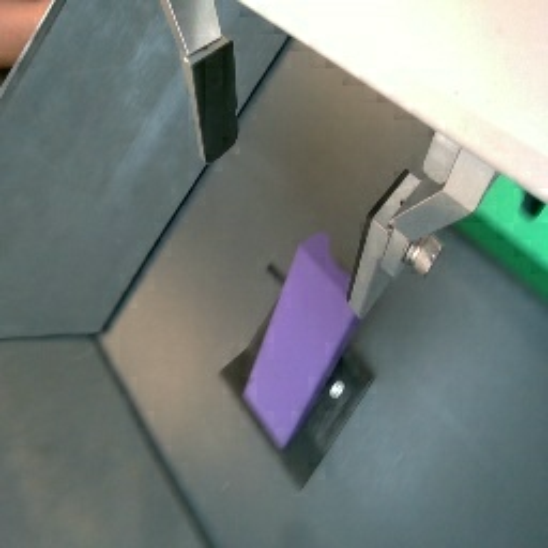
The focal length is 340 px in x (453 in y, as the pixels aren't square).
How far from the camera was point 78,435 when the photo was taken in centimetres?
39.0

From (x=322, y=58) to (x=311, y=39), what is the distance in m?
0.365

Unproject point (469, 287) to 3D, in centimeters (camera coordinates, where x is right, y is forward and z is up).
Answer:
(19.7, 32.4, -1.0)

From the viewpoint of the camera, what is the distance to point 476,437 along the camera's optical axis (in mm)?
304

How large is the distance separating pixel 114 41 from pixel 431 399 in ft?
1.484

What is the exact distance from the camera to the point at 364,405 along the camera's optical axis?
33.9 centimetres

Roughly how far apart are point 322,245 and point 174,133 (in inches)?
9.89

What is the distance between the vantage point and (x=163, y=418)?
0.411m

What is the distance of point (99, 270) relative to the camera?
0.438 m

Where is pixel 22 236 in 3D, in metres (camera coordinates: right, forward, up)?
(-0.304, 0.409, 0.035)

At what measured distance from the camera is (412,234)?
10.6 centimetres

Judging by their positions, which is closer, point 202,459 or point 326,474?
point 326,474

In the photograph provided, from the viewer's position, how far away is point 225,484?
0.373 metres

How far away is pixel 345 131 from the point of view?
0.390 metres

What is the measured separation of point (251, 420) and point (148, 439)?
155 millimetres

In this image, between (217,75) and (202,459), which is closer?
(217,75)

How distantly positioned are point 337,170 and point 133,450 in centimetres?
34.6

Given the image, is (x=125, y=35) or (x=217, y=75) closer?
(x=217, y=75)

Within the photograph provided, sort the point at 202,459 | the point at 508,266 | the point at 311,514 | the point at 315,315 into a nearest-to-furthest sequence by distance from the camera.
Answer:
1. the point at 315,315
2. the point at 508,266
3. the point at 311,514
4. the point at 202,459

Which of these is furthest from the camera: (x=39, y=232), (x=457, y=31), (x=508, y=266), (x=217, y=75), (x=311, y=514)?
(x=39, y=232)

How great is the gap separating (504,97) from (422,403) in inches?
11.86

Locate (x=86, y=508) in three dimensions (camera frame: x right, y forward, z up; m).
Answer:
(-0.194, 0.354, -0.188)

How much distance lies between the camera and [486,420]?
11.94 inches
